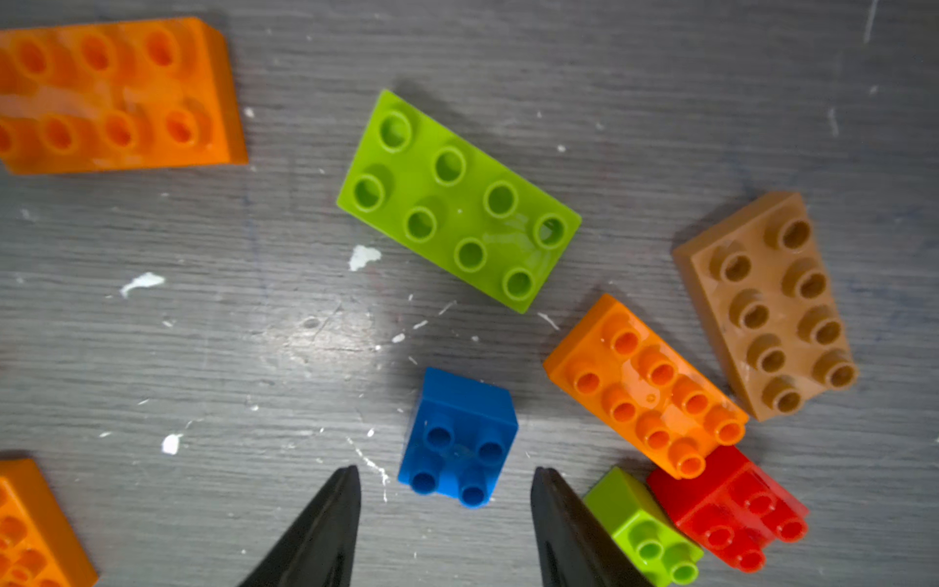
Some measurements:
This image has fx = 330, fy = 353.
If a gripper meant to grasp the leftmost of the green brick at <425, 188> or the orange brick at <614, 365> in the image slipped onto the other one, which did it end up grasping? The orange brick.
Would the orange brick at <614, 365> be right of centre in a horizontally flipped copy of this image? No.
